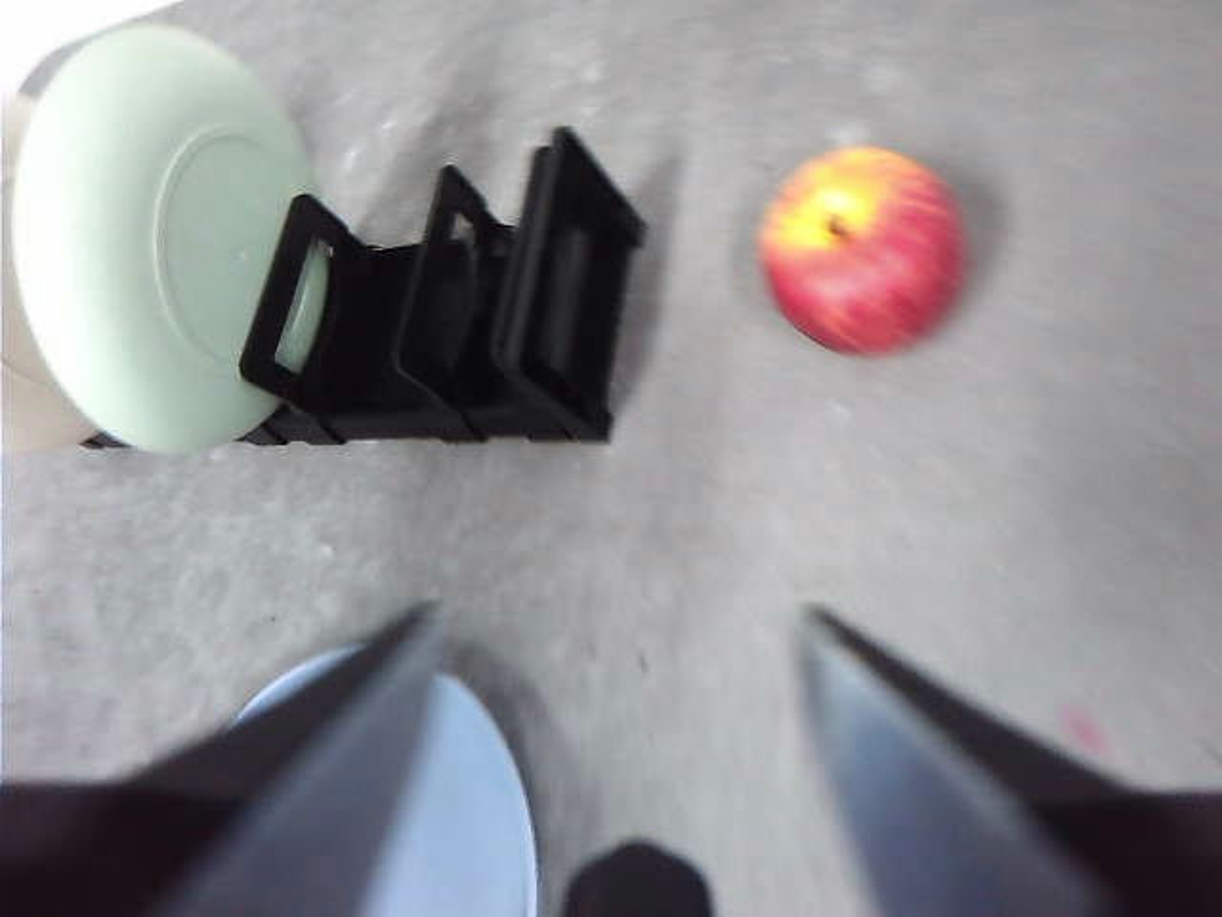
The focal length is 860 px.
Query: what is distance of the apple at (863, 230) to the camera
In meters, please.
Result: 0.30
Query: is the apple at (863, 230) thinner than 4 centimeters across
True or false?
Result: False
